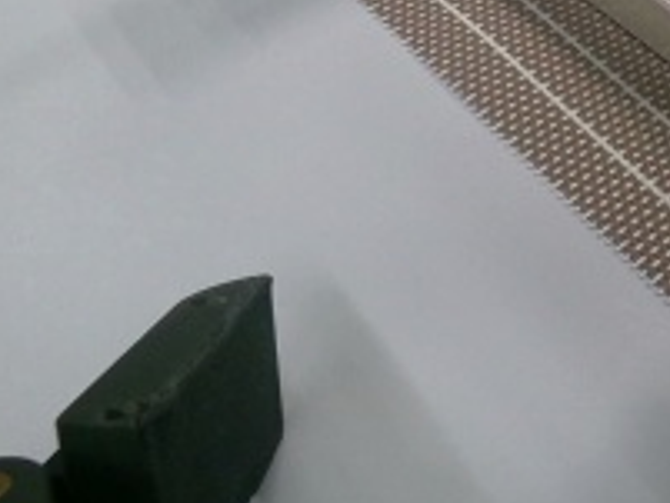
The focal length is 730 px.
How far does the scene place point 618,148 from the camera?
120 mm

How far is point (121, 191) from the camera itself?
133mm

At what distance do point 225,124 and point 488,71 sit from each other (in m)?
0.049

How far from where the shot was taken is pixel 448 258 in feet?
0.379

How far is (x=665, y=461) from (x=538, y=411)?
1.9 centimetres

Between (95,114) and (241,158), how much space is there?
30 millimetres

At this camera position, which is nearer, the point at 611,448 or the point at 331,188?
the point at 611,448

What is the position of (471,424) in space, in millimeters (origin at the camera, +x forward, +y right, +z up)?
(101, 19, -25)

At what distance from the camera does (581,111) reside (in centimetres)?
12.6

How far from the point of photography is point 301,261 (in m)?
0.120

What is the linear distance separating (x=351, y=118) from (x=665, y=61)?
0.196ft

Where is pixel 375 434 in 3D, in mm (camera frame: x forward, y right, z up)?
(103, 6, -26)

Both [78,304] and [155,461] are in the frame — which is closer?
[155,461]

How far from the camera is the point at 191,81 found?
14.4 cm

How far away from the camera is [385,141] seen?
130mm

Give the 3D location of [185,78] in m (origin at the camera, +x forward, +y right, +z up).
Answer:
(0.145, -0.027, 0.032)

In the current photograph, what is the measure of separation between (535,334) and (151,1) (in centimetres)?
10.5

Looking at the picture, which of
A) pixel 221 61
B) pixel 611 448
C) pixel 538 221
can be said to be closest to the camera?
pixel 611 448

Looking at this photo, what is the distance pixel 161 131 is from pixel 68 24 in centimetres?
3.6

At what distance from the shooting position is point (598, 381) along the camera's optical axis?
100 mm

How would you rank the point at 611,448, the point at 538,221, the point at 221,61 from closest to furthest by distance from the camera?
the point at 611,448, the point at 538,221, the point at 221,61

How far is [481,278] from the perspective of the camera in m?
0.113

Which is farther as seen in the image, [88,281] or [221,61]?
[221,61]
